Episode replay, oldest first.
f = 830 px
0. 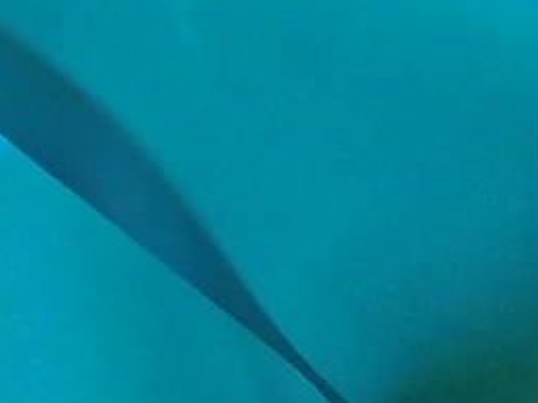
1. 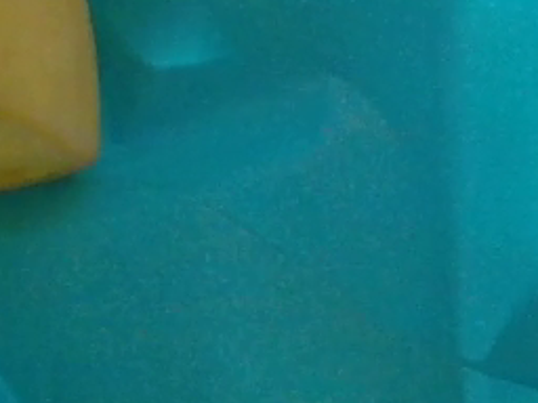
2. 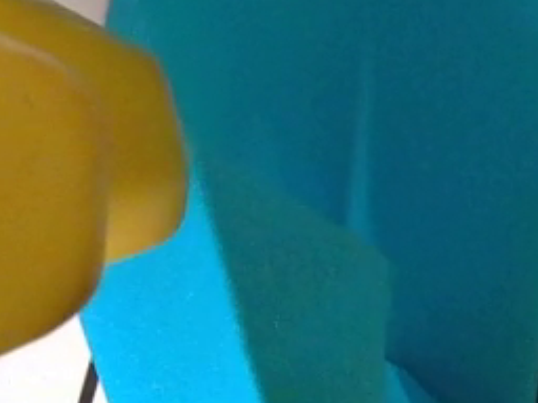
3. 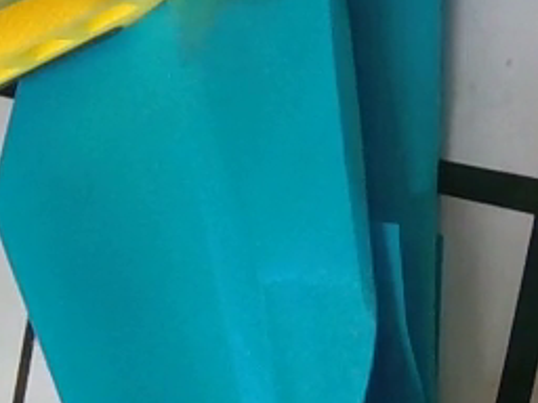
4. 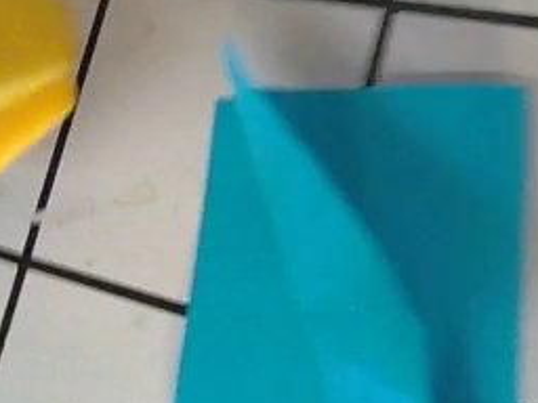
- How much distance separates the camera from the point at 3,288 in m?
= 0.275
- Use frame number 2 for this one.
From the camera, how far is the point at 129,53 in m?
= 0.073
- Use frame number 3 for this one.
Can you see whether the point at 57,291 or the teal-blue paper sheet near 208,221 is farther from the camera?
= point at 57,291
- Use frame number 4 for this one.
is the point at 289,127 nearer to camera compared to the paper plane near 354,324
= no
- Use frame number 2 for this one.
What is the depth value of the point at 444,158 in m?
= 0.094
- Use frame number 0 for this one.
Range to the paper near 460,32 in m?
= 0.087
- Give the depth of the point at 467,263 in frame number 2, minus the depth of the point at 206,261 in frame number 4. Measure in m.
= -0.153
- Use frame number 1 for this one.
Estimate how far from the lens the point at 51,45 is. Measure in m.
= 0.060
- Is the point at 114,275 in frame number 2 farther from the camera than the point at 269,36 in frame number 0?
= yes
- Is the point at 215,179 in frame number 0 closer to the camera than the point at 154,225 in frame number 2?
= no
